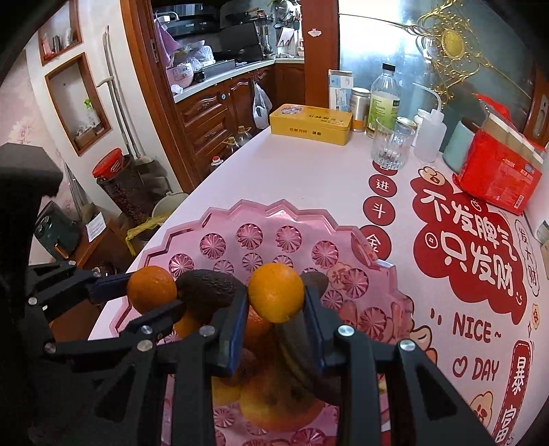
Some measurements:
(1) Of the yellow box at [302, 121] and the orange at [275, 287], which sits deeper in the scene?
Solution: yellow box
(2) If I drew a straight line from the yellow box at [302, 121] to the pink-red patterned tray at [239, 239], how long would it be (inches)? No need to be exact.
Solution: 13
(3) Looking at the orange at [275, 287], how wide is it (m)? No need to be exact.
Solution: 0.03
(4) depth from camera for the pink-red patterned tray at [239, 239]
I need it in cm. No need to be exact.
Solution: 23
